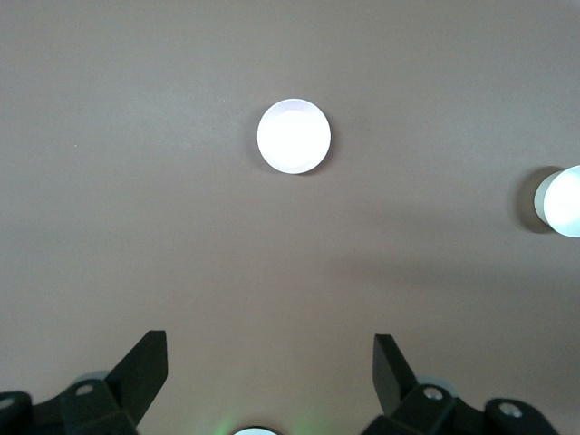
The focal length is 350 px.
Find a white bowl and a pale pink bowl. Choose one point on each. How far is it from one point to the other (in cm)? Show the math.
White bowl: at (564, 202), depth ≈ 58.7 cm
Pale pink bowl: at (294, 136), depth ≈ 61.0 cm
Difference in the image plane ≈ 47.0 cm
Depth difference = 61.0 − 58.7 = 2.3 cm
Straight-line distance = √(difference in the image plane² + depth difference²) = √(47.0² + 2.3²) = 47.1 cm
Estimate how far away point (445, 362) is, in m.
0.663
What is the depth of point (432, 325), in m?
0.653
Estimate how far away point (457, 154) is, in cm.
60.4
